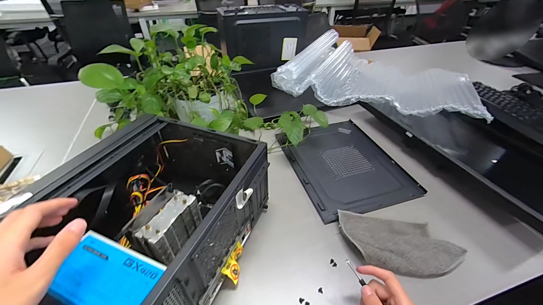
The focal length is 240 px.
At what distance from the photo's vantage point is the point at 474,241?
1.679 ft

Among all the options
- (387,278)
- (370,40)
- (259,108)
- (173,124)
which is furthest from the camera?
(370,40)

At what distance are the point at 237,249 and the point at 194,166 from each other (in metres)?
0.224

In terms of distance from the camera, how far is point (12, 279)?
19.8cm

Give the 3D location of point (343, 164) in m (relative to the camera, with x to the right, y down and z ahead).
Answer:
(0.197, 0.034, 0.666)

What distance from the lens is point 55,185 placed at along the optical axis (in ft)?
1.217

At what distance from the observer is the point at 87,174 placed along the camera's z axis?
0.406 meters

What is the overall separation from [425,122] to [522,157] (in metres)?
0.270

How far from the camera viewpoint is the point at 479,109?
2.155 feet

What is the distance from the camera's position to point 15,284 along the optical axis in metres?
0.198

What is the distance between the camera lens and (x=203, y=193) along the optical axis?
527 mm

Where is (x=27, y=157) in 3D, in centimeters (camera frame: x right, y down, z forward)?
(-69.3, 1.3, 69.0)

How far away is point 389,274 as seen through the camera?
0.355 metres

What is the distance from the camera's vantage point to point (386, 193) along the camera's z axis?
56.9 centimetres

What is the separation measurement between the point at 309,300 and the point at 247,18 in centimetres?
93.8

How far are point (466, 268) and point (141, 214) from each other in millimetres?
630

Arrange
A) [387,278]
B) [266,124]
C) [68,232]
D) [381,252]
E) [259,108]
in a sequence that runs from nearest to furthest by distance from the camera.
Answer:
[68,232], [387,278], [381,252], [266,124], [259,108]

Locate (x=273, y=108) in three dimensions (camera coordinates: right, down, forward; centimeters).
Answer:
(0.8, -18.3, 100.8)

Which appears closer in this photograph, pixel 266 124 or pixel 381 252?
pixel 381 252

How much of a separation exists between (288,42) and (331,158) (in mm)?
598

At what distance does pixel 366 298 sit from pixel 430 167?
0.436 m

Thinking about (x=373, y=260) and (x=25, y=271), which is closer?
(x=25, y=271)

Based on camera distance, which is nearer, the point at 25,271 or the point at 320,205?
the point at 25,271
